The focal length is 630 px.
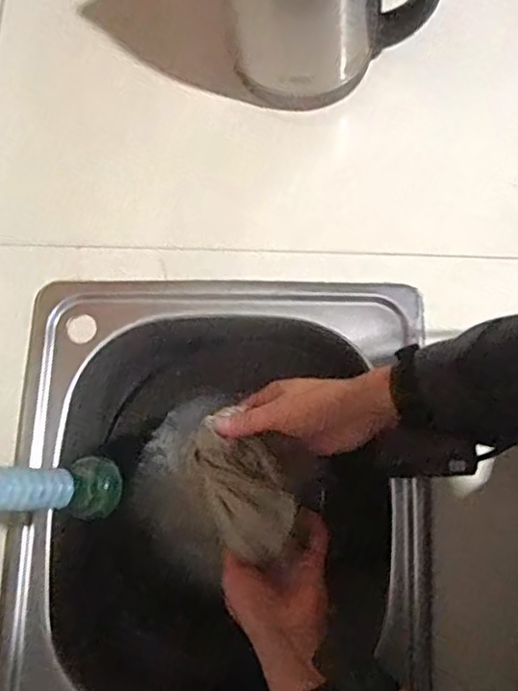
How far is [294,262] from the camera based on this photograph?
67.5 cm

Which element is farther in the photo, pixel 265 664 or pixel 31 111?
pixel 31 111

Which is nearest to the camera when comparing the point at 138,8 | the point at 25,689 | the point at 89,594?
the point at 25,689

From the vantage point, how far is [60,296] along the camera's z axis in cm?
69.0

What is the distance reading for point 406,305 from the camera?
25.65 inches

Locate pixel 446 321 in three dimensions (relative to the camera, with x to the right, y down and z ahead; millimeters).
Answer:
(197, -24, 647)

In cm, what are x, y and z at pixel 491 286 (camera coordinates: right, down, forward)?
(24.8, -6.1, 65.5)

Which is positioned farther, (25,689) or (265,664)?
(25,689)

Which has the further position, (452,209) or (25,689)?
(452,209)

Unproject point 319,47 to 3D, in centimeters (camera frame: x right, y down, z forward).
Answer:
(6.3, -29.9, 65.0)

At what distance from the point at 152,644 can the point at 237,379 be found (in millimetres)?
306

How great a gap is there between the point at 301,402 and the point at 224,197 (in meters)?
0.293

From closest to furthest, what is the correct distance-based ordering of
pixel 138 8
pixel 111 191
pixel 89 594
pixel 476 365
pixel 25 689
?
pixel 476 365
pixel 25 689
pixel 89 594
pixel 111 191
pixel 138 8

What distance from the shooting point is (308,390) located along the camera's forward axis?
51.4 cm

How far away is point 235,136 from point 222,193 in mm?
71

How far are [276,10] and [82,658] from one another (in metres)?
0.658

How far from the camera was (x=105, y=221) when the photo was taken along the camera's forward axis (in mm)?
719

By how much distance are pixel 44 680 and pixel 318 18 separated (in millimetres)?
687

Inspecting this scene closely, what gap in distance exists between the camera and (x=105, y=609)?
0.654m

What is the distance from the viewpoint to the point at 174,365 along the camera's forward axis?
2.456 feet

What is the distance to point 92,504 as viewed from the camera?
475 mm

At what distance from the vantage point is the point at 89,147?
2.485ft

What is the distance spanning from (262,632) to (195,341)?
35.7 centimetres
